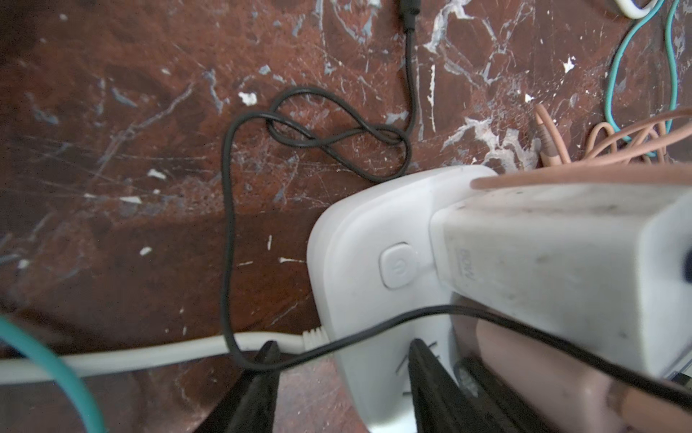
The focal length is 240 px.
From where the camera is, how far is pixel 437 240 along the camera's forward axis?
93mm

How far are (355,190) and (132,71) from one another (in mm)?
91

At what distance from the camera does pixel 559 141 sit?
5.33 inches

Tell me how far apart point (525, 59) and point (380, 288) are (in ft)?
0.555

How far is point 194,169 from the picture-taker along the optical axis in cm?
9.1

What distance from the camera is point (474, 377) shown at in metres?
0.091

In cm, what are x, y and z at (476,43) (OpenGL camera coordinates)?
(7.5, 9.1, -13.8)

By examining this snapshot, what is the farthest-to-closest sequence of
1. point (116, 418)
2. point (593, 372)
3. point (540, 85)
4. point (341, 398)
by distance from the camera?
point (540, 85), point (341, 398), point (116, 418), point (593, 372)

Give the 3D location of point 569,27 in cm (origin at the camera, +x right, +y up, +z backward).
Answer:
(15.8, 12.2, -16.9)

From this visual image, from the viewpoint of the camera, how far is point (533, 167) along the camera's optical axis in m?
0.166

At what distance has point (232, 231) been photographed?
97 millimetres

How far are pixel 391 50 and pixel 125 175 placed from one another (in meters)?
0.121

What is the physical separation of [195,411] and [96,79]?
0.386 feet

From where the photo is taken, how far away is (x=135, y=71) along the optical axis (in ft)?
0.269

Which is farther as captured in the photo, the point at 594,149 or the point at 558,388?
the point at 594,149

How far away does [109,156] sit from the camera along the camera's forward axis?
81 mm

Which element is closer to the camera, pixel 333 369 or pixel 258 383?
pixel 258 383

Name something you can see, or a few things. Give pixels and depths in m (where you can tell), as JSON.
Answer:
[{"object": "black cable", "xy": [228, 224]}, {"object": "white socket", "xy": [360, 224], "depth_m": 0.085}, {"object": "white cord", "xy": [150, 356]}, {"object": "table", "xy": [111, 149], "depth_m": 0.081}]
